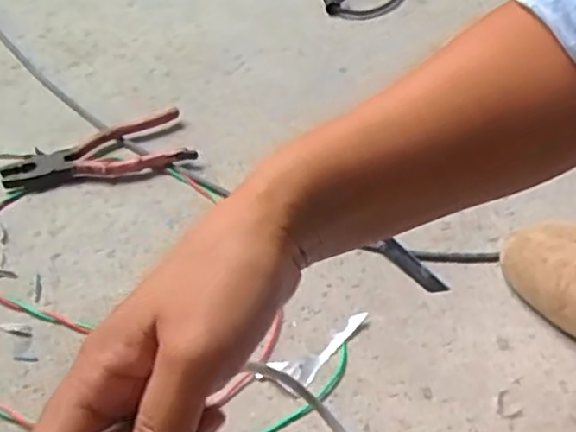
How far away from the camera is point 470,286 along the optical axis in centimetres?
60.3

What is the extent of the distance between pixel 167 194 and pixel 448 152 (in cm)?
42.5

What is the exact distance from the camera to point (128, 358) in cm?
24.9

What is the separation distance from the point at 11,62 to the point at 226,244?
66.1 cm

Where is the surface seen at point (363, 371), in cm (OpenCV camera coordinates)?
(6.1, 12.5, 54.8)

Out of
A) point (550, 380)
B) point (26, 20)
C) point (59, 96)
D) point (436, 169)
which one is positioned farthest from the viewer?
point (26, 20)

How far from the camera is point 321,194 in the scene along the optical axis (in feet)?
0.904

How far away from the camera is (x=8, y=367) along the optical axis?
21.40 inches

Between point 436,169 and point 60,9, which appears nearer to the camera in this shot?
point 436,169

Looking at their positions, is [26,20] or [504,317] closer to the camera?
[504,317]

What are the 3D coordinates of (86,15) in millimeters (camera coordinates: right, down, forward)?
(-268, -268, 902)

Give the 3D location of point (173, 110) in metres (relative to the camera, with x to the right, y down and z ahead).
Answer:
(-0.125, -0.115, 0.738)

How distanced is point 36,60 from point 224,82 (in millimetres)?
227

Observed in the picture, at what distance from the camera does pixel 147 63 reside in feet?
2.707

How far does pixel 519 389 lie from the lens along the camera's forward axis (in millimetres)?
535

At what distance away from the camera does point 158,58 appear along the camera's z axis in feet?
2.705

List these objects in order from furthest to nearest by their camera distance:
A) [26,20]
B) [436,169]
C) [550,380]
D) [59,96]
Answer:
[26,20], [59,96], [550,380], [436,169]

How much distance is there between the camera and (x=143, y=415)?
23.8 centimetres

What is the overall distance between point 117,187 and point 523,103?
470mm

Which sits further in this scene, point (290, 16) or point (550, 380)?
point (290, 16)

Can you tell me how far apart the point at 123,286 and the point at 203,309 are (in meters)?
0.378

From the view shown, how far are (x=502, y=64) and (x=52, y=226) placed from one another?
47.4cm

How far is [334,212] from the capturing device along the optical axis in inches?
11.09
